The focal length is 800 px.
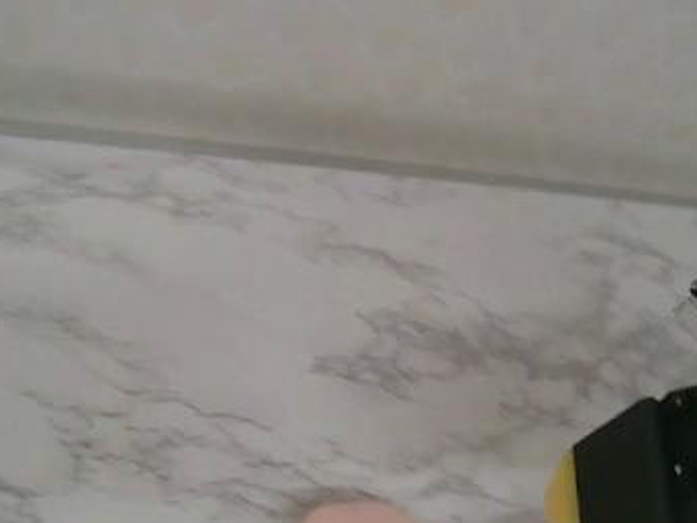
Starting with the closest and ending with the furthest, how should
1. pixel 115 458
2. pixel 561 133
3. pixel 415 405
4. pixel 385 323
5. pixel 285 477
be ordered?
1. pixel 115 458
2. pixel 285 477
3. pixel 415 405
4. pixel 385 323
5. pixel 561 133

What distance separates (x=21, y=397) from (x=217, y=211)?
17.9 cm

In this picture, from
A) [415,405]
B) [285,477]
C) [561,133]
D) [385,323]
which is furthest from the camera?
[561,133]

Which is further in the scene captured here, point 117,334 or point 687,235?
point 687,235

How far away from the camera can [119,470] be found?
1.197 ft

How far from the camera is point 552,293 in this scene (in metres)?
0.565

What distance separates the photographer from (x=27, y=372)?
1.257ft

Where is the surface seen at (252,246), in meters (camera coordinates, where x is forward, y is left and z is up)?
(0.495, 0.060, 0.009)

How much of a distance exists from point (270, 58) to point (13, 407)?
10.96 inches

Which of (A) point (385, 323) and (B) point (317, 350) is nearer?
(B) point (317, 350)

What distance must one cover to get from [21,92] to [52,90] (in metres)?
0.019

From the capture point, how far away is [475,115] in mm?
612

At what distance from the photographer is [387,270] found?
1.711ft

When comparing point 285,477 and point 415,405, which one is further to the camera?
point 415,405

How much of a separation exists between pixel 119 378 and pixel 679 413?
0.261m

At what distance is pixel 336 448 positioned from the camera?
1.367ft

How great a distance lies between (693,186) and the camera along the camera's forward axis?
747mm

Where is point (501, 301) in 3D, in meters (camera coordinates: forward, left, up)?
(0.542, -0.103, -0.028)

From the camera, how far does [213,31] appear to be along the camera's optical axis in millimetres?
503

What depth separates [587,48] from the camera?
584 millimetres

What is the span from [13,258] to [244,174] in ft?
0.546

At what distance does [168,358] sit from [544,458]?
225 millimetres

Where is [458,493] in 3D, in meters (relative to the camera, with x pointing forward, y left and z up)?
(0.425, -0.060, -0.126)
